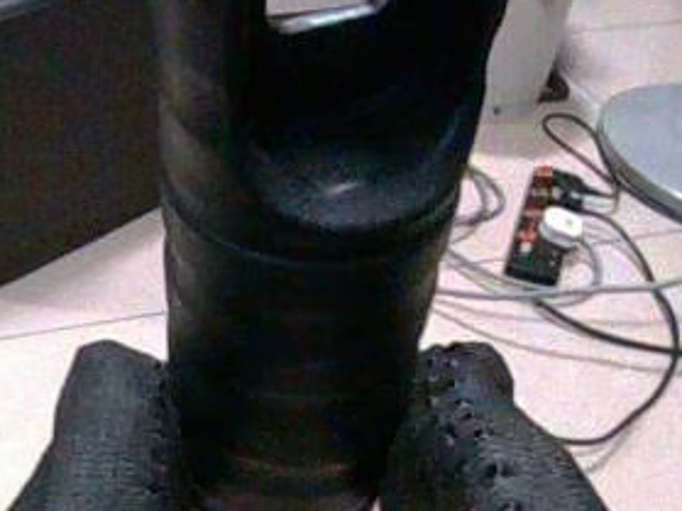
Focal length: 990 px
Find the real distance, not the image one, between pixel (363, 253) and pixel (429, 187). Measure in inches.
From pixel (363, 253) to pixel (429, 187) it is 0.3 inches.
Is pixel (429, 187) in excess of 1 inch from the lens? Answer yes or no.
yes
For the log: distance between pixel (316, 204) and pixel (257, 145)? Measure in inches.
The distance of pixel (316, 204) from pixel (257, 145) is about 0.2 inches.
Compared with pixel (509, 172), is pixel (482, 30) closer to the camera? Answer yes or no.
yes
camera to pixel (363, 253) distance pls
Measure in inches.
The depth of pixel (363, 253) is 2.8 inches.
